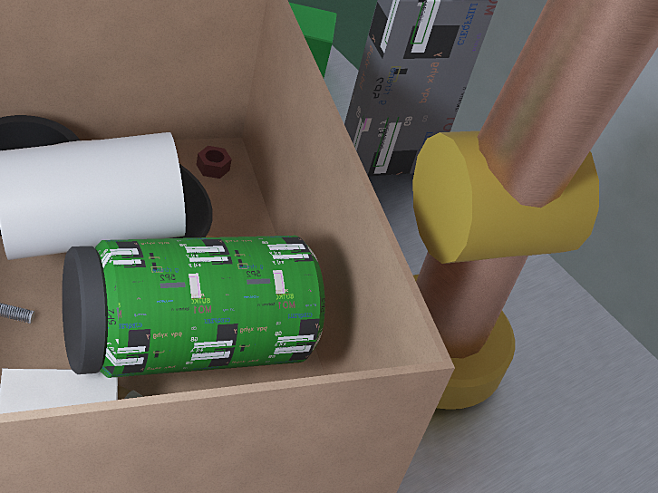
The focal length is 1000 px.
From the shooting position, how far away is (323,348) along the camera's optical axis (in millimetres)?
738

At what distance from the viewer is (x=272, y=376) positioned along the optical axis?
0.728 m

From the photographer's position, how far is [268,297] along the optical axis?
23.85 inches

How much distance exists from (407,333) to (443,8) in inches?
12.64

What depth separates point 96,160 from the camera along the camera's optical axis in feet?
2.079

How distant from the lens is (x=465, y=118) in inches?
51.69

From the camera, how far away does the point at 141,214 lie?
0.639 metres

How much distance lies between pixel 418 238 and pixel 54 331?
321 mm

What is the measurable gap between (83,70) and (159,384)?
0.276 metres

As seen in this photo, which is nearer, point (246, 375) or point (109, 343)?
point (109, 343)

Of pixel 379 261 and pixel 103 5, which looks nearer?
pixel 379 261

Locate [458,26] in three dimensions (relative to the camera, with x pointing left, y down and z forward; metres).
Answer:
(-0.106, -0.180, 0.816)

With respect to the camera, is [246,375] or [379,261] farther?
[246,375]

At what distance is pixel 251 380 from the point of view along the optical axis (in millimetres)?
722

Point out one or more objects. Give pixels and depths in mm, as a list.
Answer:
- bolt [3, 310]: 708 mm
- nut [213, 161]: 881 mm
- box [415, 67]: 834 mm

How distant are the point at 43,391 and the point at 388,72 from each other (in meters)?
0.393

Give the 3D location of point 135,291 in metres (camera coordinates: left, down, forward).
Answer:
(0.112, 0.026, 0.575)

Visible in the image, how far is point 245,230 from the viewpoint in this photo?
2.718 ft
